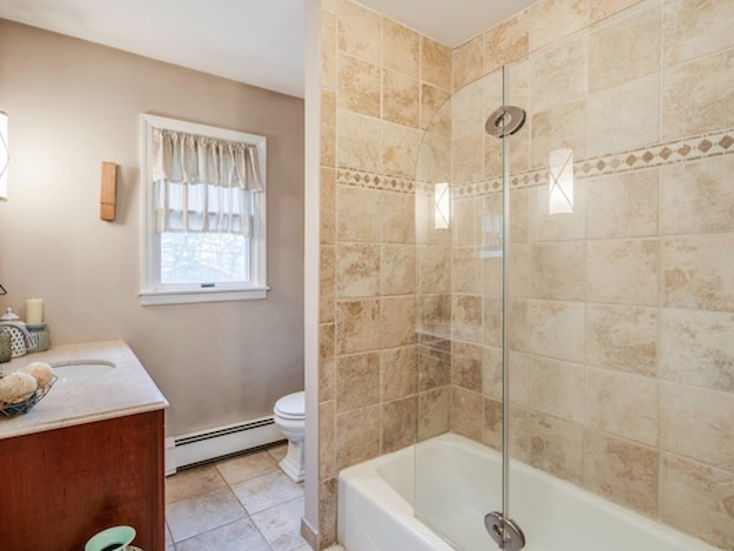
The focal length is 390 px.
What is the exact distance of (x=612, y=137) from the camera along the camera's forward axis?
4.83ft

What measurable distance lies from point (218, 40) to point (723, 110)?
2279mm

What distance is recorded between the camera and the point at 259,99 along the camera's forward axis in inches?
107

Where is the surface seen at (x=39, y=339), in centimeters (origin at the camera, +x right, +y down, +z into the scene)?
(-164, 32, 197)

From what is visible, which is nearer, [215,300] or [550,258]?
[550,258]

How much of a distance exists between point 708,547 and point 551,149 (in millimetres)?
1506

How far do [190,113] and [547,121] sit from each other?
6.83 feet

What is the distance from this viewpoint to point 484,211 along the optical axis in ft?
5.96

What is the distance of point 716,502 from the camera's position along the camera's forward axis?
1250 millimetres

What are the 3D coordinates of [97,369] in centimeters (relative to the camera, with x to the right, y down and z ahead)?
(-130, 46, 189)

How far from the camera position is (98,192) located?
2.20 meters

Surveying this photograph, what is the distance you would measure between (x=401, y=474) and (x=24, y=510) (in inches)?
55.9

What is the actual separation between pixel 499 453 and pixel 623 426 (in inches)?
21.7

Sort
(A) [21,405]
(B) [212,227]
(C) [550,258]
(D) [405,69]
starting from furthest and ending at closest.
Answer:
1. (B) [212,227]
2. (D) [405,69]
3. (C) [550,258]
4. (A) [21,405]

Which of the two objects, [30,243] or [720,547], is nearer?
[720,547]

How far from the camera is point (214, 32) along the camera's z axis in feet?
6.77

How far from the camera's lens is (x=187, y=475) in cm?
238

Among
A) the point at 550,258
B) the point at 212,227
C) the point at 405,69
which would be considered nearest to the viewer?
the point at 550,258

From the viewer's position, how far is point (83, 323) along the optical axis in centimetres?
217

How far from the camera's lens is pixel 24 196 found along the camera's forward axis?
2.02 meters

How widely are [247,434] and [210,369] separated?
52 centimetres

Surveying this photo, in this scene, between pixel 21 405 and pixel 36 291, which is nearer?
pixel 21 405

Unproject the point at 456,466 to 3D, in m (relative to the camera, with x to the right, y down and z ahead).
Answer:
(0.44, 0.94, 1.91)
